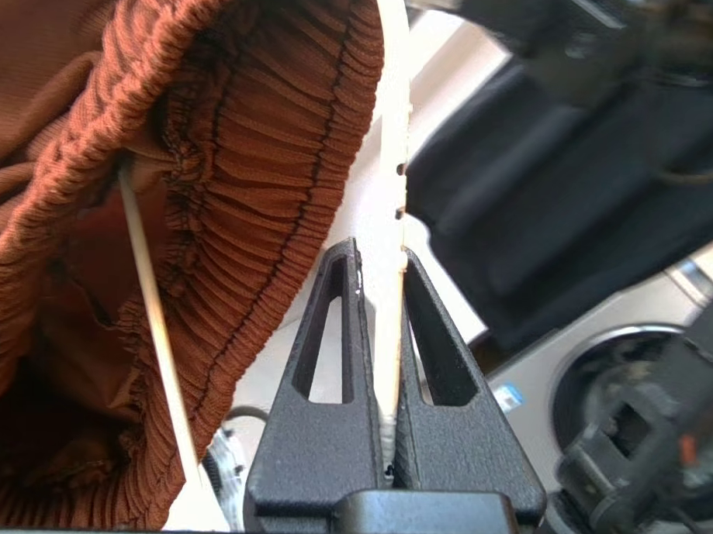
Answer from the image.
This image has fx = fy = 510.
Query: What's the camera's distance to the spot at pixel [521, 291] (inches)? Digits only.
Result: 30
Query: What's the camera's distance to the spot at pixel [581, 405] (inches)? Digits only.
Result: 53
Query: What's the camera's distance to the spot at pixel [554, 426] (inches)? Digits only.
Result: 54
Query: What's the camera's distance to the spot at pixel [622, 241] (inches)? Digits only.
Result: 27
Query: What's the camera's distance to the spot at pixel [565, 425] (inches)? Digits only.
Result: 53
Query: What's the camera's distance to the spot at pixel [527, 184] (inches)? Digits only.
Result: 29
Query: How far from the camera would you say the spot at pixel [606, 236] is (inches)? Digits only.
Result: 28
